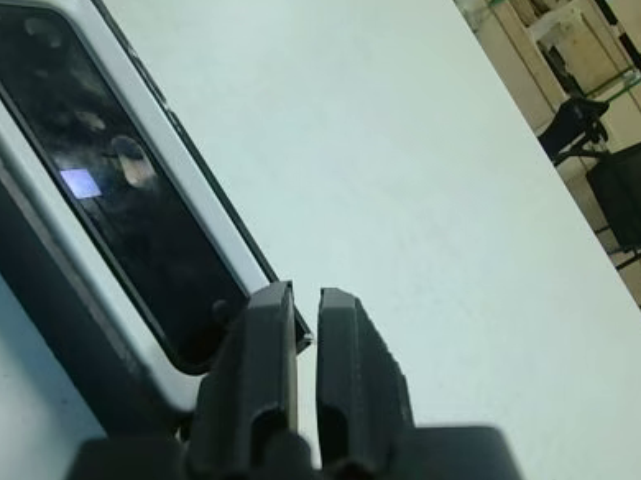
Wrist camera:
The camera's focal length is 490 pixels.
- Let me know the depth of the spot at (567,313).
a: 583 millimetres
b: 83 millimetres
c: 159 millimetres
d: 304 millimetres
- d
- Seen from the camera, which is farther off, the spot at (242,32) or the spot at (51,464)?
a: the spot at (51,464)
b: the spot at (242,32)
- b
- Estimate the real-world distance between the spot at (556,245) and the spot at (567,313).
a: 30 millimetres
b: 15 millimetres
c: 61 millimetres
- c
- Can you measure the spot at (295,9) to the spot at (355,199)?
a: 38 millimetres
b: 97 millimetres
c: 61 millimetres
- b
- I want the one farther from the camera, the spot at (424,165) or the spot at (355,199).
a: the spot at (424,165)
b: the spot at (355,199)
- a
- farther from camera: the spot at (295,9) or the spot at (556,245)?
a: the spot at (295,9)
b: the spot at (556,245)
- b
